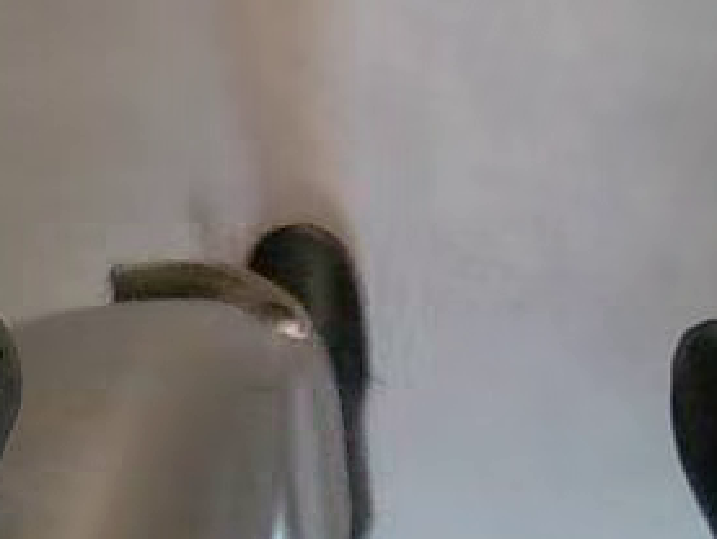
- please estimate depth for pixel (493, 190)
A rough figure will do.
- Maybe 61 centimetres.
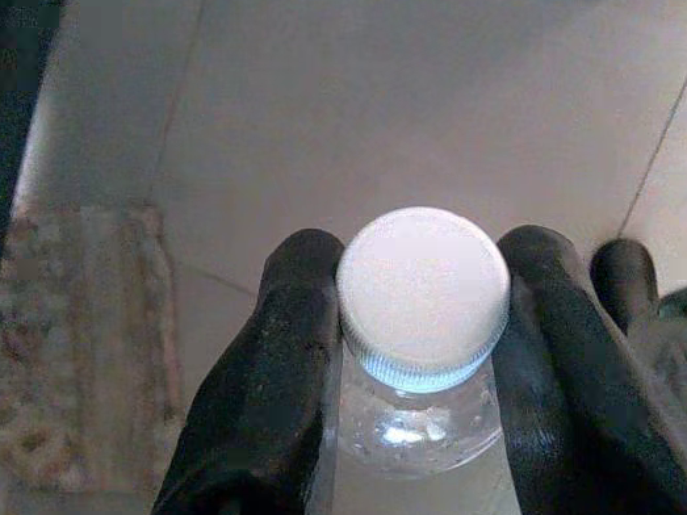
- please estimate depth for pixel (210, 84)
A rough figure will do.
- Maybe 71 centimetres.
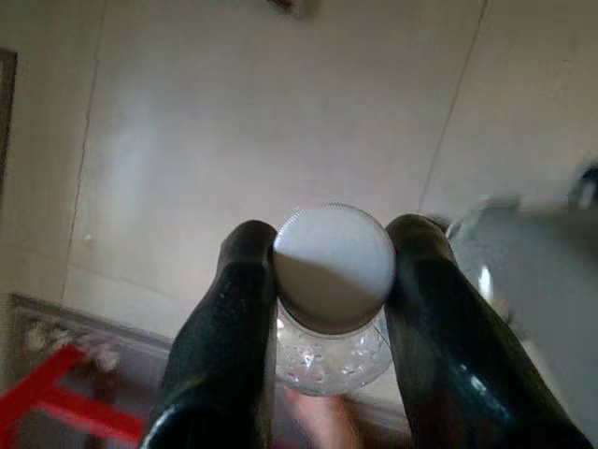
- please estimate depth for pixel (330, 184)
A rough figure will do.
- Maybe 63 centimetres.
